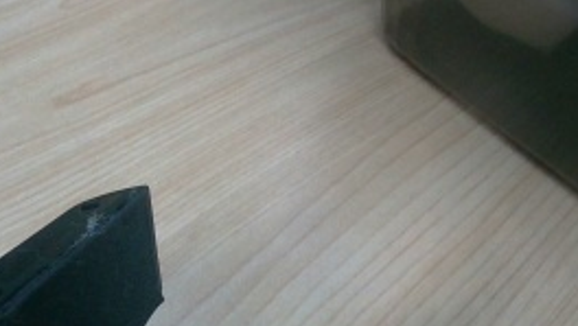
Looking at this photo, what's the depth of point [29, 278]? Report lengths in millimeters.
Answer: 65 mm
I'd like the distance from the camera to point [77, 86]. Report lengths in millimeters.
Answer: 207 mm
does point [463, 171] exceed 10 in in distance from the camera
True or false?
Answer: false
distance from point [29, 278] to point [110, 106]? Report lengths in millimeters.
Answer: 146 mm
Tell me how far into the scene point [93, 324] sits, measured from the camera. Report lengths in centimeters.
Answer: 7.5 cm
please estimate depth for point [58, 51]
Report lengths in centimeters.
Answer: 22.0 cm
